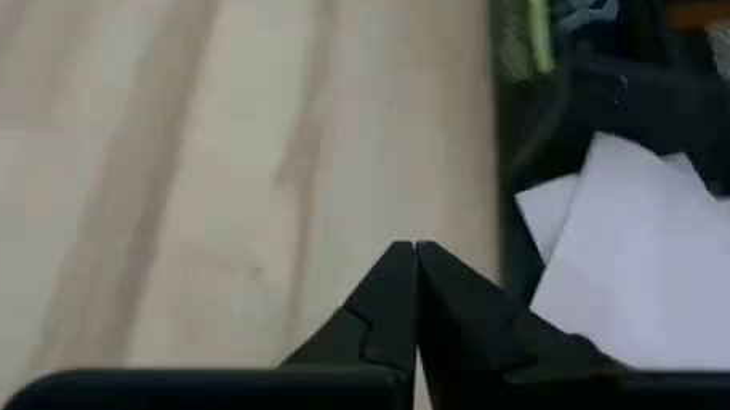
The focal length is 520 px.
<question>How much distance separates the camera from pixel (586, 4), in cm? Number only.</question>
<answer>19.5</answer>
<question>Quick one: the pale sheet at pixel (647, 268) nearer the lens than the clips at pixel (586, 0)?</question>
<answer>yes</answer>
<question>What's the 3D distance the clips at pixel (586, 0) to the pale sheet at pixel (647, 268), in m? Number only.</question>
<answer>0.103</answer>
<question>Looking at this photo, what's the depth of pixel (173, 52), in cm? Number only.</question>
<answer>18.8</answer>
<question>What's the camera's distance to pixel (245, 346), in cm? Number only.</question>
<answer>15.2</answer>
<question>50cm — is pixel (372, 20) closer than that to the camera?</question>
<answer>yes</answer>
